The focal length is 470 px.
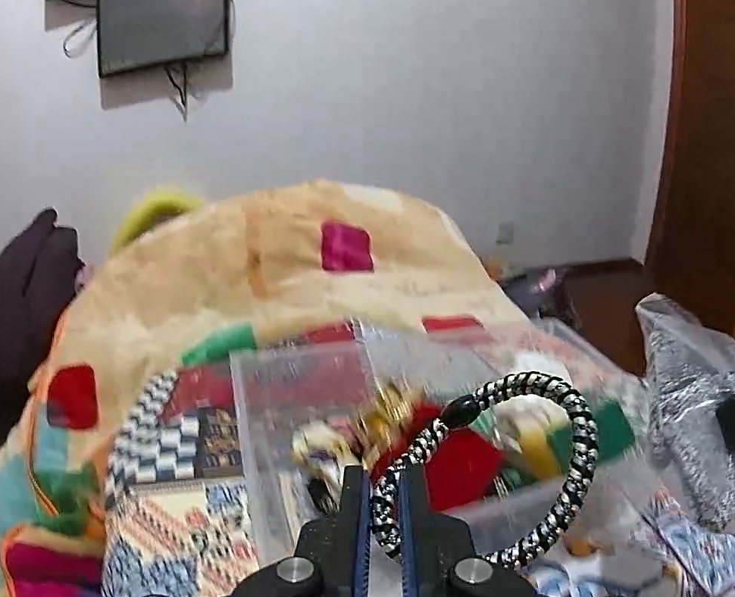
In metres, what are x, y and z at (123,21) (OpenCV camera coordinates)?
(-0.693, -0.818, 1.029)

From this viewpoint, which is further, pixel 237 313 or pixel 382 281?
pixel 382 281

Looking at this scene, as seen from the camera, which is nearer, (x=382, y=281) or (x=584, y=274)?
(x=382, y=281)

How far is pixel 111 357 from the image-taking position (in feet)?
1.806

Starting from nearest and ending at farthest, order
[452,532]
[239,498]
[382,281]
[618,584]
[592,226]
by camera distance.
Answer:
[452,532] < [618,584] < [239,498] < [382,281] < [592,226]

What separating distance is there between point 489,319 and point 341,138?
1.021 meters

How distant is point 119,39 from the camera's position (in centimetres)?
104.9

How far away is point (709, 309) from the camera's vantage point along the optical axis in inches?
66.28

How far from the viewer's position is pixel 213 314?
633 millimetres

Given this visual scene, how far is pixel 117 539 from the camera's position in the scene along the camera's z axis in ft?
0.755

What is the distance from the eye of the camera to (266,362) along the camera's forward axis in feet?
0.958

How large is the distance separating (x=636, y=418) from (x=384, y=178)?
1424 millimetres

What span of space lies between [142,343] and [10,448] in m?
0.239

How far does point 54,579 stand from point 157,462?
21.5 cm

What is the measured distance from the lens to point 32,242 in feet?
2.364

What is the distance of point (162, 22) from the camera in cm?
107.2

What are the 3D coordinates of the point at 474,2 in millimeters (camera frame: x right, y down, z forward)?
(361, -1075, 1396)

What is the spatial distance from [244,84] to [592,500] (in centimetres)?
143.4

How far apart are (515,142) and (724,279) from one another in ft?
3.571

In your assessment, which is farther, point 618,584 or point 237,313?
point 237,313

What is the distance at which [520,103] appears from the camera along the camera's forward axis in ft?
5.316

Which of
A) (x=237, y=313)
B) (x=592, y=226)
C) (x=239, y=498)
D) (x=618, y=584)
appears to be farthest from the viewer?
(x=592, y=226)

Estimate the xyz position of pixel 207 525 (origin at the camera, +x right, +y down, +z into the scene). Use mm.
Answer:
(-100, 135, 248)
